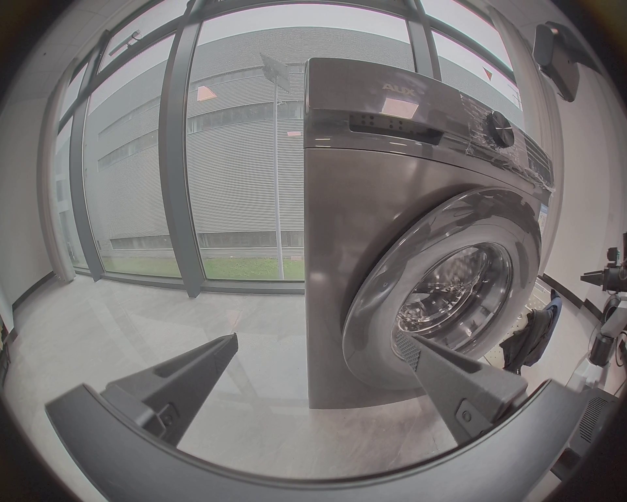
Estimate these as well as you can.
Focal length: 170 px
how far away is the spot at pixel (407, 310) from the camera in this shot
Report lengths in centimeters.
36.7 centimeters.

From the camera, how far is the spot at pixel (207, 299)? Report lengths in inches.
38.0 inches.

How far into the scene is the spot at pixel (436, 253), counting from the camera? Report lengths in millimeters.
195 millimeters.

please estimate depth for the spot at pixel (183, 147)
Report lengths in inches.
29.7 inches.

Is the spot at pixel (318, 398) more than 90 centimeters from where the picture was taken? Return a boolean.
False

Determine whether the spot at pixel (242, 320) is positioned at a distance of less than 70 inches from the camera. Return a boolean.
True

